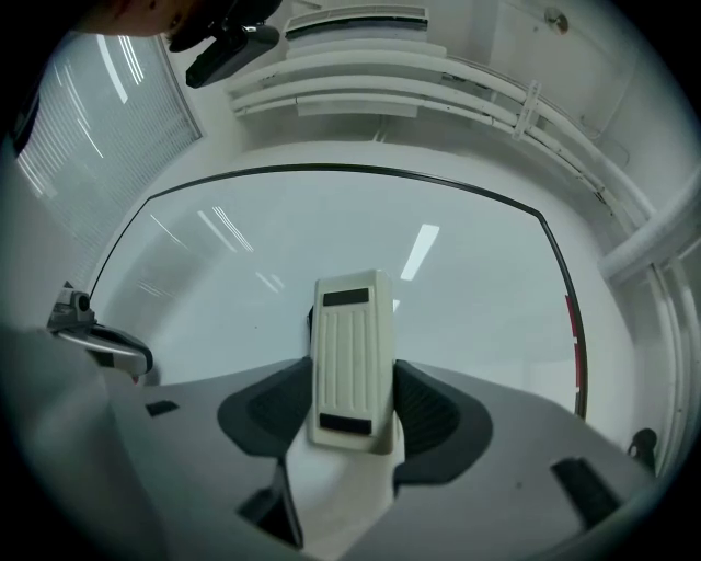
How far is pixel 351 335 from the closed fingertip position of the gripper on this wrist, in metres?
0.016

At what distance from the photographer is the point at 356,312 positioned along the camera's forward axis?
11.3 cm

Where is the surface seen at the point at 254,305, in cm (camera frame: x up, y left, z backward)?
(-2.5, 9.0, -13.9)

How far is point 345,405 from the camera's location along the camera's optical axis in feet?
0.310

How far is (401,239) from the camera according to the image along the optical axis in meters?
0.165

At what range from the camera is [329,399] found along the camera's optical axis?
96 millimetres

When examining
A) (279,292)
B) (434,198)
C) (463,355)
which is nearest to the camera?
(463,355)

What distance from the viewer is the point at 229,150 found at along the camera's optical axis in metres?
0.927

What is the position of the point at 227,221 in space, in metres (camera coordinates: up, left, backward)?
(0.083, 0.182, -0.202)

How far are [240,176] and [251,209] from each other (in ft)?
0.494

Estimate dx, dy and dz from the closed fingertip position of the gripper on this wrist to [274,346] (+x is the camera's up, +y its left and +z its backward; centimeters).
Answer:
(-0.2, 5.5, -1.5)

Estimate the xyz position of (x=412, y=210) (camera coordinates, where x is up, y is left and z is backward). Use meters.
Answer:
(0.082, -0.074, -0.185)

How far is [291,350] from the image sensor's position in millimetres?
119

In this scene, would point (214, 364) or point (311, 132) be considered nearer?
point (214, 364)

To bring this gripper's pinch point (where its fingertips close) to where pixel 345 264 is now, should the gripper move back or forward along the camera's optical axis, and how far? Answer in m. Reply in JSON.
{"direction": "forward", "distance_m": 0.047}

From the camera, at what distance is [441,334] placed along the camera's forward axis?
12.0 cm

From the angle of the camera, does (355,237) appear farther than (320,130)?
No

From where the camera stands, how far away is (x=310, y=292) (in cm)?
14.2

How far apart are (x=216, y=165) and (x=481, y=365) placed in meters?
1.628

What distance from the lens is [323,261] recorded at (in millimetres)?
157

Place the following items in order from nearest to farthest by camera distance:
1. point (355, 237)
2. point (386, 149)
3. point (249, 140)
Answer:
point (355, 237)
point (386, 149)
point (249, 140)

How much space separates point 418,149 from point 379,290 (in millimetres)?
1163

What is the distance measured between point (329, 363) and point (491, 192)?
33.9 cm

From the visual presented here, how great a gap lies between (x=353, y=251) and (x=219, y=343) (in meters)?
0.155

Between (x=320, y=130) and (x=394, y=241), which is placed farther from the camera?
(x=320, y=130)

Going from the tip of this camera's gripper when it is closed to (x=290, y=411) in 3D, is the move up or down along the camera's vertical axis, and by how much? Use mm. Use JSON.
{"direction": "down", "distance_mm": 21}

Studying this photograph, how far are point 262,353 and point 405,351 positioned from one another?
0.374 ft
